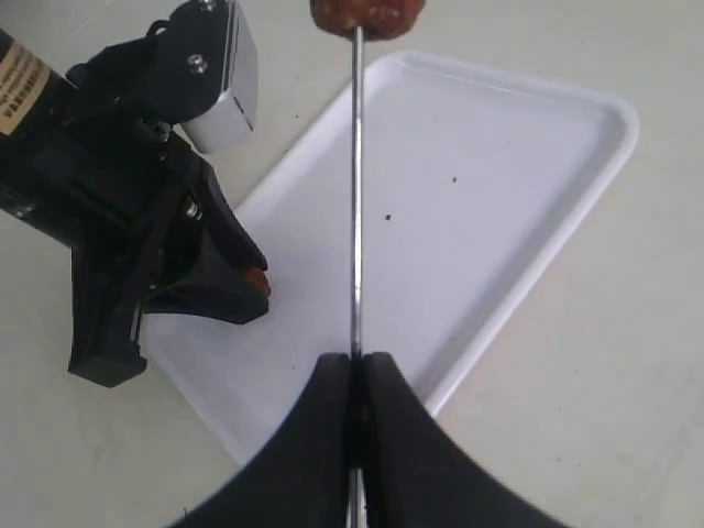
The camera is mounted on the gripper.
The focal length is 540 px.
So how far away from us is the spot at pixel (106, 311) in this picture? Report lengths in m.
About 0.189 m.
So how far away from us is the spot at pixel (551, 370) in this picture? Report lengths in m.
About 0.231 m.
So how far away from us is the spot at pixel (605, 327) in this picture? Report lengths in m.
About 0.232 m.
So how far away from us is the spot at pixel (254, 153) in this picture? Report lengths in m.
About 0.402 m.
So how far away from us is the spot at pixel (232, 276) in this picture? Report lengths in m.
About 0.261 m.
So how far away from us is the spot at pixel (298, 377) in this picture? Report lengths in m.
About 0.279 m.
